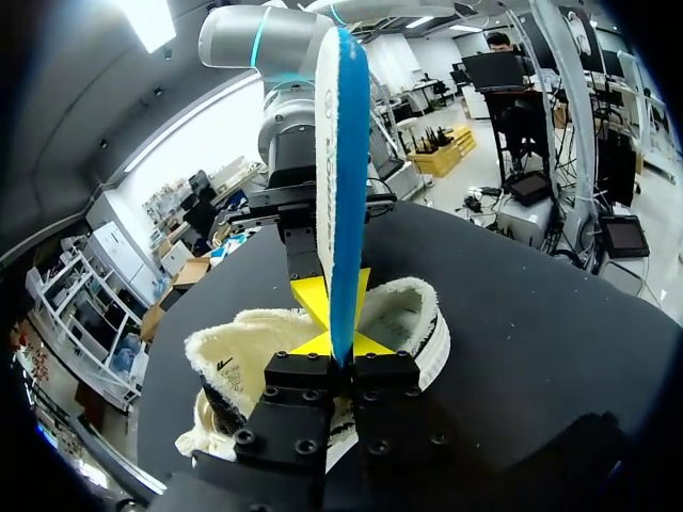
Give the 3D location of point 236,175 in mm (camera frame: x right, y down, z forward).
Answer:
(-2120, -1478, 3938)

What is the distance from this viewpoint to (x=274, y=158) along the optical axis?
0.171 meters

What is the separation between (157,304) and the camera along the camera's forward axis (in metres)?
1.268

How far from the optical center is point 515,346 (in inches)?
4.70

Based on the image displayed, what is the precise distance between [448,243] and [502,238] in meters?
0.063

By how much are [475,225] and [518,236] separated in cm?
80.4

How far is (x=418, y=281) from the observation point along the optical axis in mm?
160

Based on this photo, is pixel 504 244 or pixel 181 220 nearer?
pixel 504 244

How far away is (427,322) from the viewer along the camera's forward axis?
118 mm

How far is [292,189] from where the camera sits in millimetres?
168

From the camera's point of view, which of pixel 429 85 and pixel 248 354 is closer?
pixel 248 354

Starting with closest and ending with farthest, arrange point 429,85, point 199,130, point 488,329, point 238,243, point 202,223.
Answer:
point 488,329 < point 238,243 < point 202,223 < point 199,130 < point 429,85

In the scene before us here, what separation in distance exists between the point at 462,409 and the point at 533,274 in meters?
0.132

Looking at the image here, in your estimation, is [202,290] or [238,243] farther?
[238,243]

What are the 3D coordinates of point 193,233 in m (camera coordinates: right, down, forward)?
(-2.997, -0.341, 3.793)

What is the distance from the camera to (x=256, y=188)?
413.6cm

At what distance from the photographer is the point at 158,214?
352.1 cm

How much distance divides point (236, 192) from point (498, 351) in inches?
177.68

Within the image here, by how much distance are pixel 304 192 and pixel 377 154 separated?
1.838 meters

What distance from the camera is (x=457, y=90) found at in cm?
458.9

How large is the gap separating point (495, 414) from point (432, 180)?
6.908 ft

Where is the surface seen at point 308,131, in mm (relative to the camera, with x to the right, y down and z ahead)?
(-33, -114, 195)

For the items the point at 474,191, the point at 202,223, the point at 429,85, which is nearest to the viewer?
the point at 474,191
